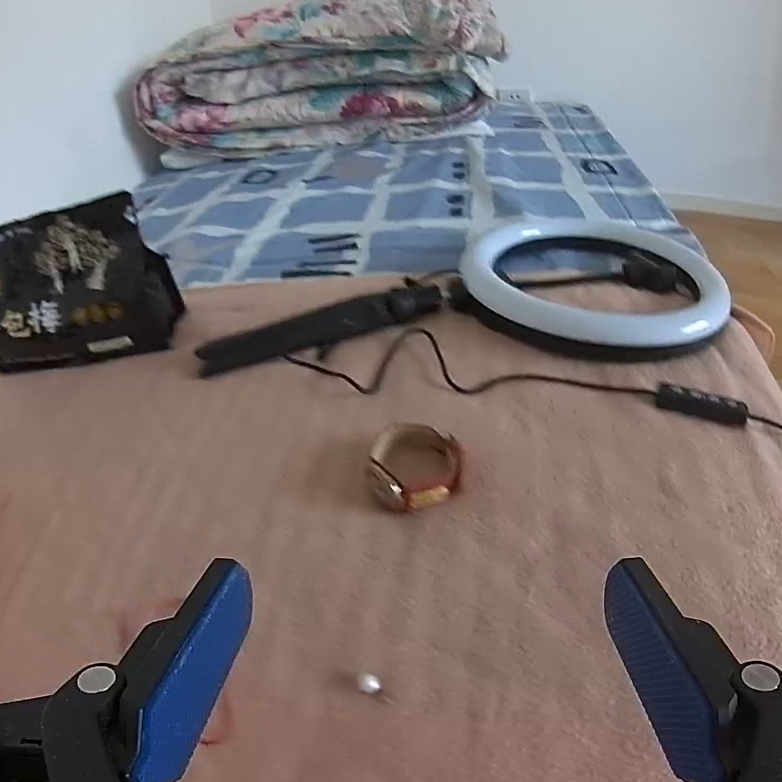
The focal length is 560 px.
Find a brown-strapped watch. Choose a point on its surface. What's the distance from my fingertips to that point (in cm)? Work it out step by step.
Where the fingertips would meet: at (433, 571), depth ≈ 12.9 cm
Brown-strapped watch: at (401, 478), depth ≈ 32.7 cm
Ahead = object depth - fingertip depth = 32.7 - 12.9 = 19.8 cm
Right of the fingertips ≈ -1.7 cm
Down from the fingertips ≈ -0.1 cm
Distance = √(ahead² + right² + down²) = √(19.8² + (-1.7)² + (-0.1)²) = 19.9 cm
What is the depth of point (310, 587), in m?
0.281
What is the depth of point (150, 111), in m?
0.901
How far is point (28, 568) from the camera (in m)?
0.289
